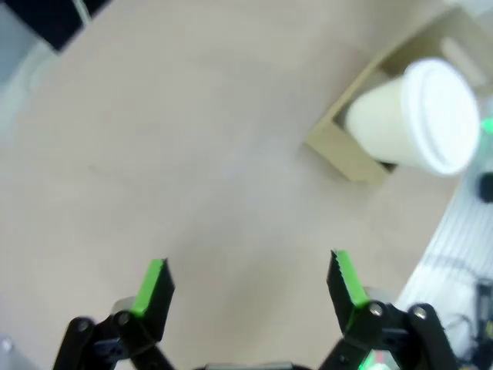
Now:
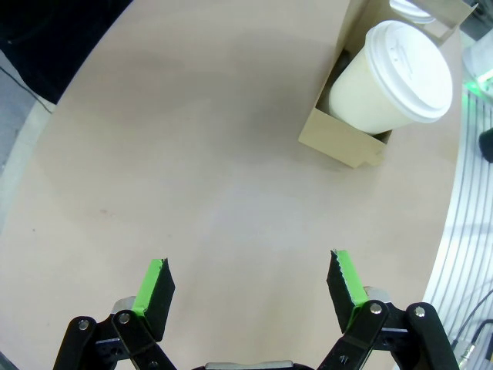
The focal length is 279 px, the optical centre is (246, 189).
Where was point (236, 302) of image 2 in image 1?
[208, 285]
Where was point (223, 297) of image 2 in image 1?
[197, 278]
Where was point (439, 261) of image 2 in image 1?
[407, 284]
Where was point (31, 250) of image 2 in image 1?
[16, 195]
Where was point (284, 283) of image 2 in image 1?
[258, 277]
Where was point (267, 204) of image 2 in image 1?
[259, 198]
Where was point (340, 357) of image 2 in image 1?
on the gripper
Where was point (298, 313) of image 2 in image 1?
[265, 308]
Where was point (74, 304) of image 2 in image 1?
[50, 256]
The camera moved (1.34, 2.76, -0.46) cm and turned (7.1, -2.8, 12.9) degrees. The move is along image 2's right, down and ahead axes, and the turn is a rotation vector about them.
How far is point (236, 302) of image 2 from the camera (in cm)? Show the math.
In image 1: (208, 285)
Lens distortion: too large to triangulate
Estimated depth ≈ 31.1 cm
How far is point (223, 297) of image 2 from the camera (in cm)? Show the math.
In image 1: (197, 278)
Lens distortion: too large to triangulate
Estimated depth ≈ 31.2 cm
